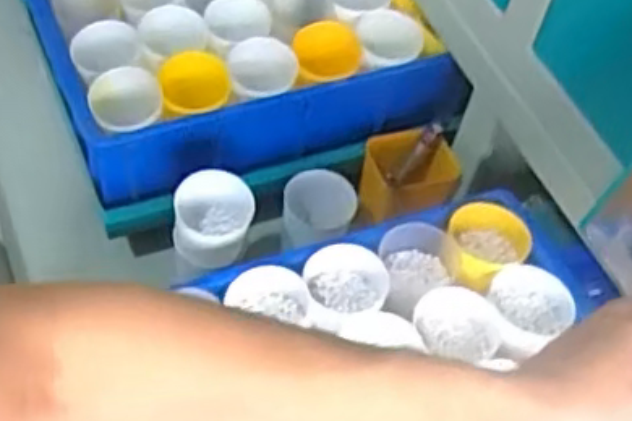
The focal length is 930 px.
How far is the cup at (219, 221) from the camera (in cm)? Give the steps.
Edges: (213, 169), (213, 270)
Physical span: about 8.4 cm
Apparent span = 270 - 169 = 101 px
Depth = focal length * physical span / apparent span = 930 * 8.4 / 101 = 77.3 cm
